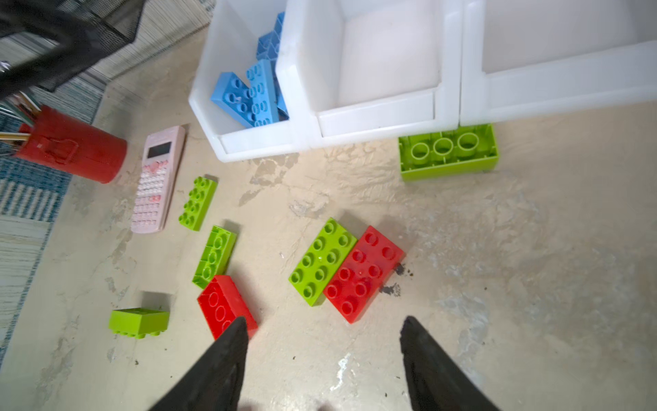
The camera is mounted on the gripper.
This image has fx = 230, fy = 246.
[request] Which side of the green lego at x=457, y=151, right or left, should a spoon go if it must sit between the green lego at x=457, y=151 and the green brick at x=202, y=193 in the picture?
[reply] left
[request] Which would a tape measure from the camera show a smaller reading for, the green brick at x=202, y=193 or the red lego at x=375, y=256?
[reply] the red lego
[request] Measuring horizontal pixel position from the image's left edge, is the green lego at x=457, y=151 nearer to that edge than the green brick at x=202, y=193?
[reply] no
[request] Plotting raw top-origin pixel (x, y) centers on a standard y-up chart, which point sits nearer the chart's top, the red lego at x=375, y=256 or the green brick at x=202, y=193?
[reply] the red lego
[request] Using the usual image convention with the origin at the top-left corner, which has a smaller row index: the green lego at x=457, y=151 or the red lego at x=375, y=256?
[reply] the green lego
